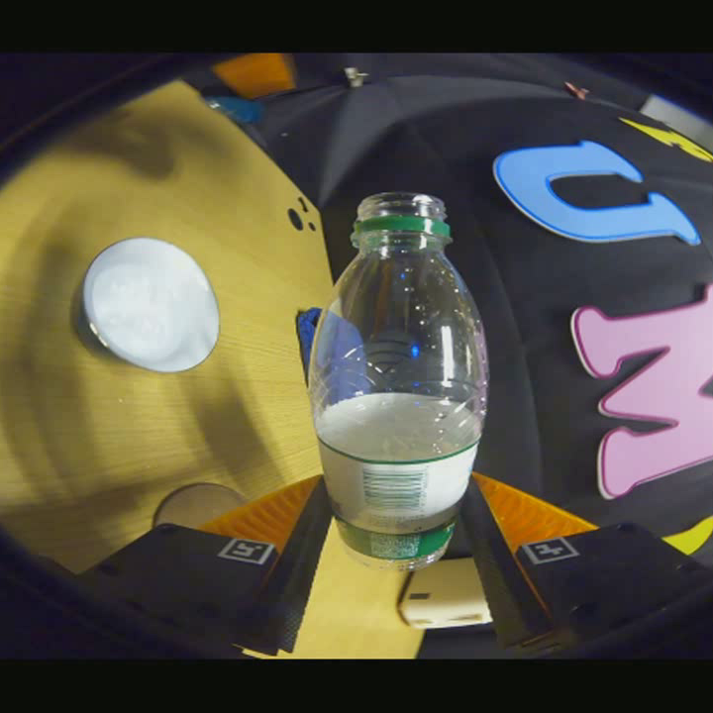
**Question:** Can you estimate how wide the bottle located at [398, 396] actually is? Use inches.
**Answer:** About 2.3 in.

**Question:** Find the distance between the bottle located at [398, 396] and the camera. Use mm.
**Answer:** About 97 mm.

